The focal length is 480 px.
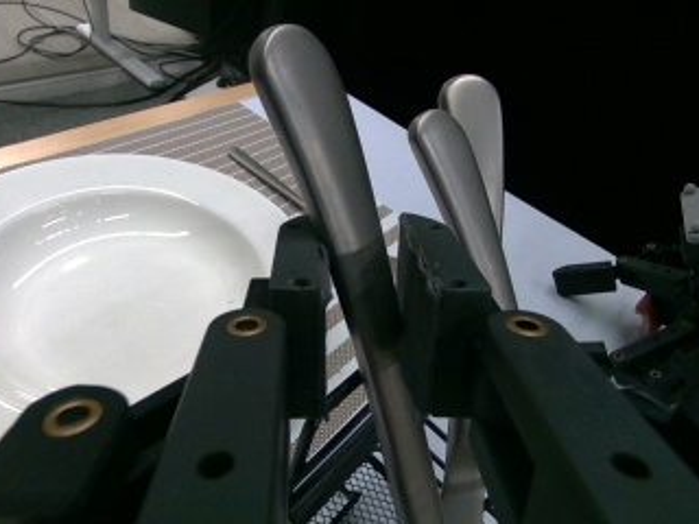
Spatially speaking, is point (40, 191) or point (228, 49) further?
point (228, 49)

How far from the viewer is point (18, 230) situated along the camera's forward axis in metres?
0.255

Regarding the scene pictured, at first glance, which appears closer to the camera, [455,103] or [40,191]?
[455,103]

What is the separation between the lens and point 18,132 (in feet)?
4.387

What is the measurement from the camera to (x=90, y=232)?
11.10 inches

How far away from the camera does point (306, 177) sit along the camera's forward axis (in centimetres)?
9.4

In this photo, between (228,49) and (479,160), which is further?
(228,49)

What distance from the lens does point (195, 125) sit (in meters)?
0.412

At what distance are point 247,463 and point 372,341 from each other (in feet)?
0.173

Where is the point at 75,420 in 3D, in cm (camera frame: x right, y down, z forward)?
(-3.5, 2.0, 5.9)

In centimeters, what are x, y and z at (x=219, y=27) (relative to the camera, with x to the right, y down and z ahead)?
(-48.7, -87.7, 174.3)

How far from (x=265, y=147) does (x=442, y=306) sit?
0.362 meters

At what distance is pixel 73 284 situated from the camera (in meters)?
0.261

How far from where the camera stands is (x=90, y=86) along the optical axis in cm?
159.0

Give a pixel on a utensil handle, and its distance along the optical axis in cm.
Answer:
[330,186], 9.4 cm

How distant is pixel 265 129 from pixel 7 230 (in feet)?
0.775

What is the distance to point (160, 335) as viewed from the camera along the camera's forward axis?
0.254 meters

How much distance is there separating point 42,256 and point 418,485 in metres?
0.254
